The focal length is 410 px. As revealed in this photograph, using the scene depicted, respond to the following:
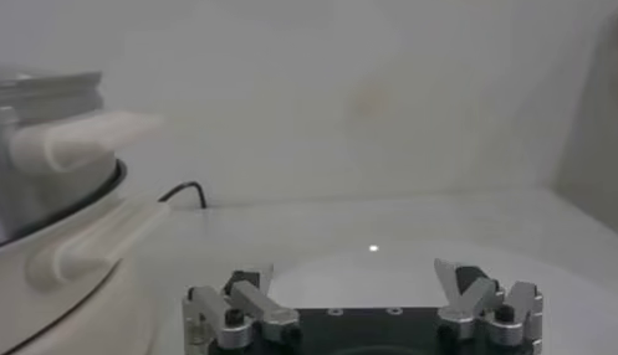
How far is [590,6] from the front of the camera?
52.5 centimetres

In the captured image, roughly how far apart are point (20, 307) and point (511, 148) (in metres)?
0.595

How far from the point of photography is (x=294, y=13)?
548 millimetres

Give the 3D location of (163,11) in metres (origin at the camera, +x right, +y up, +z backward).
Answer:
(-0.195, 0.224, -0.564)

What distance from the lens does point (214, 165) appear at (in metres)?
0.619

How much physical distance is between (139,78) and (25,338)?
44.3cm

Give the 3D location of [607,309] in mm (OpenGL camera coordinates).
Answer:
(229, -101, -296)

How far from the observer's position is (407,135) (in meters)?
0.593

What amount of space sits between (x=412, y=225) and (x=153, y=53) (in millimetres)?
426

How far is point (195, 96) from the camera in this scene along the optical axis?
590 mm

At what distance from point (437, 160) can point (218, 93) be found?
33.3 cm

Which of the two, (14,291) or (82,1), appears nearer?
(14,291)

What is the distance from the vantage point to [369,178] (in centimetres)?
61.5

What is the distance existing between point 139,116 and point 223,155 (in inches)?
13.61

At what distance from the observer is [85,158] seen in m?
0.212

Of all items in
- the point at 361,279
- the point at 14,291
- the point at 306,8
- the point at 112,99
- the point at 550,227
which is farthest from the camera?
the point at 112,99

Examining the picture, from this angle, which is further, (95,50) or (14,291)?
(95,50)

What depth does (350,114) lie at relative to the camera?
0.586 metres

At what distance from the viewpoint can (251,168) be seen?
24.31 inches

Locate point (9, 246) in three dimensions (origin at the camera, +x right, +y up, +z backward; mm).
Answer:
(-144, -33, -206)

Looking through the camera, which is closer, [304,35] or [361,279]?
[361,279]

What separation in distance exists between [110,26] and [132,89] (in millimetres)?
89

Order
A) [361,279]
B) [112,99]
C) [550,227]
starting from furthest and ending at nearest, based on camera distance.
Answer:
[112,99]
[550,227]
[361,279]
